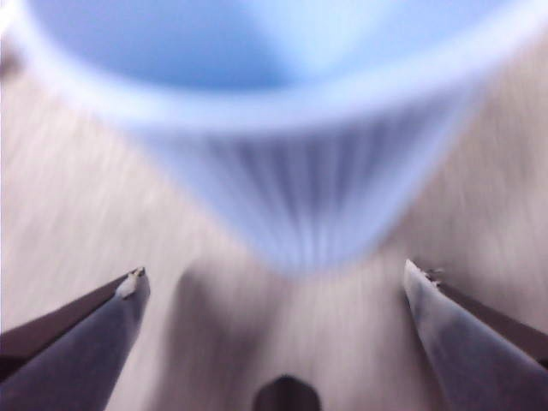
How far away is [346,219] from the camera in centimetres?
8.5

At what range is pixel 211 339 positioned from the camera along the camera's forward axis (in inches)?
5.29

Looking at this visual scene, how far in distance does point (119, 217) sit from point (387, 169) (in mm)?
126

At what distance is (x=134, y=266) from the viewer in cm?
15.0

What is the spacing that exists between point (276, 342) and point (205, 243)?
0.046 m

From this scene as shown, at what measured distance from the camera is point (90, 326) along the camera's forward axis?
0.280 ft

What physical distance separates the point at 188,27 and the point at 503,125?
127 millimetres

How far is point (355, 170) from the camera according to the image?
0.208 feet

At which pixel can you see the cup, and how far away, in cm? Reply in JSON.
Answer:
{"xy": [291, 163], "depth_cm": 5.7}

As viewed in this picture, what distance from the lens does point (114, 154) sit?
0.175m

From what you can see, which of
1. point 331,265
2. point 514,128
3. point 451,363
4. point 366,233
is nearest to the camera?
point 451,363

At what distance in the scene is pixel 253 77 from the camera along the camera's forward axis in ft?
0.435

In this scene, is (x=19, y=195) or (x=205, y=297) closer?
(x=205, y=297)

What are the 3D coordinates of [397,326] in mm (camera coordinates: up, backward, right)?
(-34, -107, 32)

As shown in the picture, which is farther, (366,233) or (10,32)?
(10,32)

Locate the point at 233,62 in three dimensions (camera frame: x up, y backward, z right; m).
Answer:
(0.046, -0.126, -0.015)

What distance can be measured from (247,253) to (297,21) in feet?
0.270

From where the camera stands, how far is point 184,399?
0.127 meters
